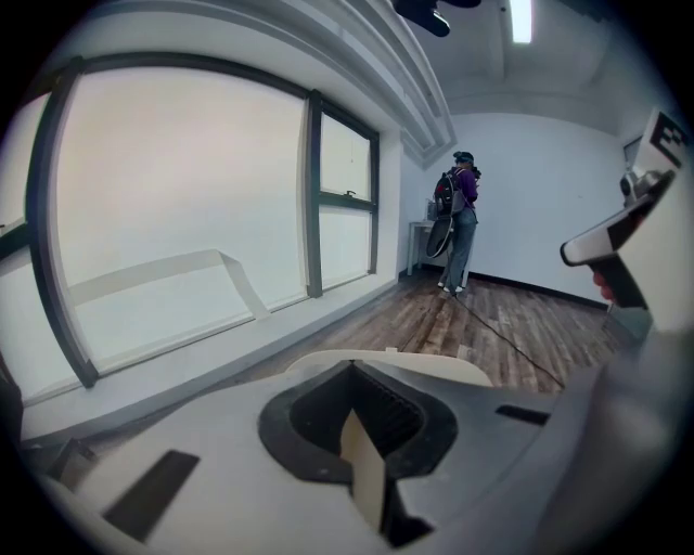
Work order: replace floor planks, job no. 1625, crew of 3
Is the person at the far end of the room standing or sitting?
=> Standing up
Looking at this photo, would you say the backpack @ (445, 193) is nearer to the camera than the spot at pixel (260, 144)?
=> No.
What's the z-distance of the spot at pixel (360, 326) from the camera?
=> About 1.10 meters.
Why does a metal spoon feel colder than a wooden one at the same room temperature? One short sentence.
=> Metal conducts heat away from your hand faster than wood does.
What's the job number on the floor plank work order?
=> Job no. 1625
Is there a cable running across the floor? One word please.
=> Yes
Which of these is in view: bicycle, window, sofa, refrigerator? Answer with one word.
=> Window
